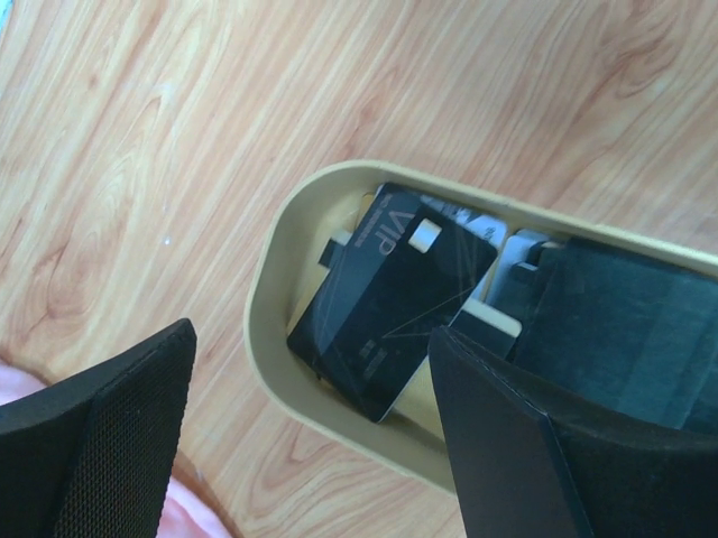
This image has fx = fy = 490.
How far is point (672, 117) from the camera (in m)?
0.174
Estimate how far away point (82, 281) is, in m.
0.291
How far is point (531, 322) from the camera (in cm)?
17.4
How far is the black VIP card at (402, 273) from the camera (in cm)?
20.2
